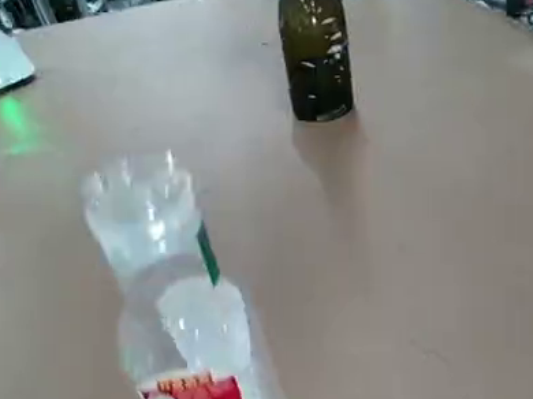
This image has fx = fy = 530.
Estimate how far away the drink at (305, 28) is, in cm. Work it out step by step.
Real span: about 8.1 cm
Edge pixels: (281, 32), (344, 23)
Apparent span = sqrt((344 - 281)^2 + (32 - 23)^2) = 64 px
Depth = focal length * real span / apparent span = 530 * 8.1 / 64 = 67.1 cm
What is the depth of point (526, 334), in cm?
36.5
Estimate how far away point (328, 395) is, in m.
0.35
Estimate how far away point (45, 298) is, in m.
0.48
